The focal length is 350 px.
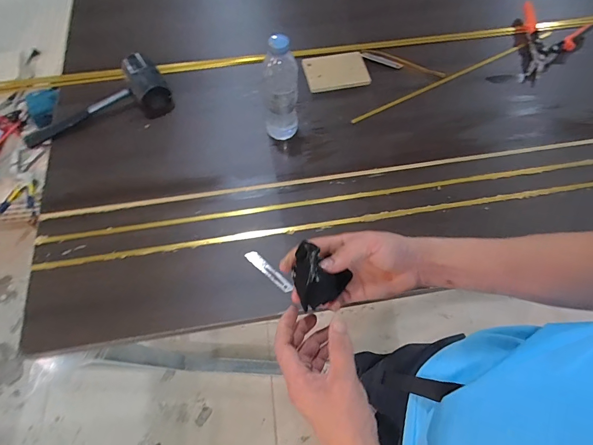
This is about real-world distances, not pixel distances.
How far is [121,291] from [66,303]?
84 millimetres

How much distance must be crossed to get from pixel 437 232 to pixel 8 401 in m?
1.615

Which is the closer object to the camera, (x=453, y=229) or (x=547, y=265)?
(x=547, y=265)

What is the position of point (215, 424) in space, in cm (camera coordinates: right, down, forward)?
(-29.3, 72.7, 125.7)

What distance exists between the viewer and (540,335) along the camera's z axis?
1.229ft

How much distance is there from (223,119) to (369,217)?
0.376 meters

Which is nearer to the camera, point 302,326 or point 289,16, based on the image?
point 302,326

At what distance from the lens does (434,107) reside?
77.2 cm

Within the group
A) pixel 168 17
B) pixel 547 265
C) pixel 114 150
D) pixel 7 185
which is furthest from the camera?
pixel 7 185

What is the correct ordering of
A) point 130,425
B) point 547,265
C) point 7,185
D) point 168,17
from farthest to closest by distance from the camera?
point 7,185 > point 130,425 > point 168,17 > point 547,265

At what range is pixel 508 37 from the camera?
0.868 meters

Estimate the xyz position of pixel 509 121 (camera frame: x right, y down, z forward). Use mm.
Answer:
(468, -221, 766)

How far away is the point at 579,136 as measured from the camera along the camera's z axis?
74.7cm

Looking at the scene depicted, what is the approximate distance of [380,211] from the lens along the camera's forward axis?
668 millimetres

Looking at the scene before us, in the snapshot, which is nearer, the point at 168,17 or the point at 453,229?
the point at 453,229

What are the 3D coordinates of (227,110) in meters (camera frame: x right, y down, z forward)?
(-0.150, -0.243, 0.760)

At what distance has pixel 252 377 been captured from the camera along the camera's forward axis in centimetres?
132.2

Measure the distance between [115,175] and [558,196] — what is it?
870mm

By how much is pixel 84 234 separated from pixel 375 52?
74.9cm

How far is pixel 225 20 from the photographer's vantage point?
3.234ft

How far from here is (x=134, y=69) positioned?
2.400 feet

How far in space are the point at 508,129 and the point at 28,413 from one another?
1.781 meters

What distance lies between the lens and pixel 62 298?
57.7 centimetres
